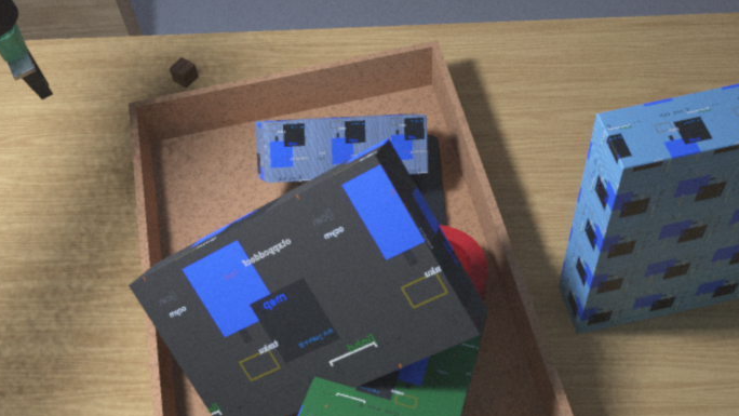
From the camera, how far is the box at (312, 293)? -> 85.5cm
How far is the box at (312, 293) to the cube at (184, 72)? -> 50.7cm
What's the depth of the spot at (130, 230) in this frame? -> 112.9cm
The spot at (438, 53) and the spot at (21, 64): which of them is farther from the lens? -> the spot at (438, 53)
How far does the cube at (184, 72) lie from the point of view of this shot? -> 123.9cm
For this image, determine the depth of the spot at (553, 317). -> 103.1cm
